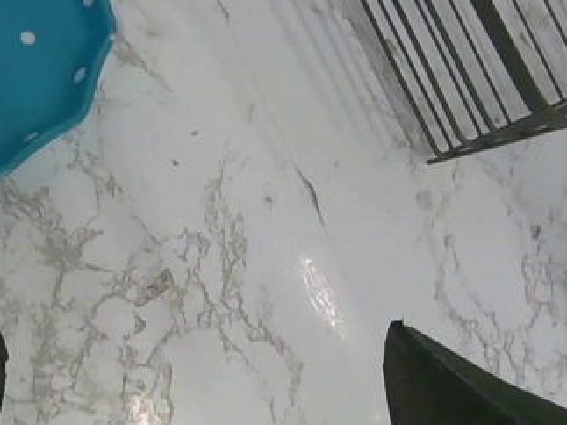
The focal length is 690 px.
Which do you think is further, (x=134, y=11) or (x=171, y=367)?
(x=134, y=11)

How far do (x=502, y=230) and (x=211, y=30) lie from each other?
23.6 centimetres

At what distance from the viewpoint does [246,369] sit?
0.37 metres

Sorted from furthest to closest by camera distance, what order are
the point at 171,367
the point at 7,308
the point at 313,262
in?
the point at 313,262 → the point at 171,367 → the point at 7,308

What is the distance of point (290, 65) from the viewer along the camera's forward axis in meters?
0.44

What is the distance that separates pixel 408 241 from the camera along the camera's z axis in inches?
17.44

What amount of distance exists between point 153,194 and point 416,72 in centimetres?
21.4

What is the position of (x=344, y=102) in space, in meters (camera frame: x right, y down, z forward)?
(0.037, -0.069, 0.448)

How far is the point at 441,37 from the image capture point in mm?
506

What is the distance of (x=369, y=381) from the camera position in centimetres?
40.1

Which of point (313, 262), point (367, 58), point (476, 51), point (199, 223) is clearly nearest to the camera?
point (199, 223)

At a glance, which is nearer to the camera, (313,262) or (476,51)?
(313,262)

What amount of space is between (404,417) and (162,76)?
0.29 meters

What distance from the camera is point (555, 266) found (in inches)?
19.71

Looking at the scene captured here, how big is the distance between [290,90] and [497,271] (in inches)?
7.21

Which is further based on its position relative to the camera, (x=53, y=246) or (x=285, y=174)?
(x=285, y=174)

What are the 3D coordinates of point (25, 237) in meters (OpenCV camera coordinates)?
(-0.127, 0.012, 0.327)

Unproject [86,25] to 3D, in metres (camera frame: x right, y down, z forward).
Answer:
(-0.103, -0.098, 0.358)

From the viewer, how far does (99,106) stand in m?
0.37

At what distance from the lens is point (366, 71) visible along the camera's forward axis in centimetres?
46.4

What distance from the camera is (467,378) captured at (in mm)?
112

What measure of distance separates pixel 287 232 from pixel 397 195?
87mm

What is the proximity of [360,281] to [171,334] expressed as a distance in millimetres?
125
